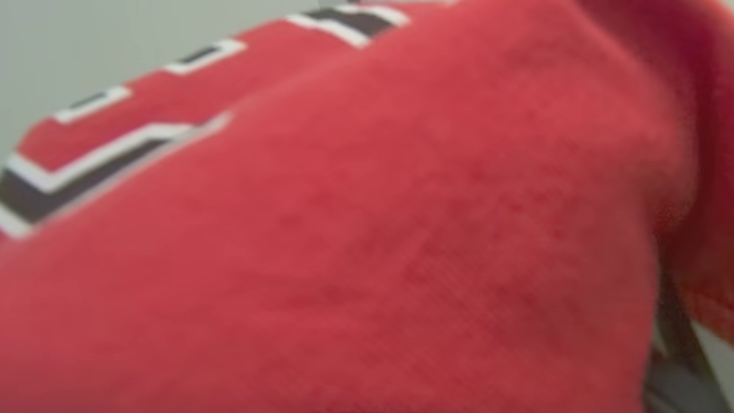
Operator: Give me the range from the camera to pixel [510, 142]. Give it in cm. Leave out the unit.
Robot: 6.9
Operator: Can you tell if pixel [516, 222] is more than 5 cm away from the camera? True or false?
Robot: true
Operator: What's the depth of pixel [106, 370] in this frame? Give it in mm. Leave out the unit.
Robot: 62
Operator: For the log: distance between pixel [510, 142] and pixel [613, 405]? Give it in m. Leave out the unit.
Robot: 0.029
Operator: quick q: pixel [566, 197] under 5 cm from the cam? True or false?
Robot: false
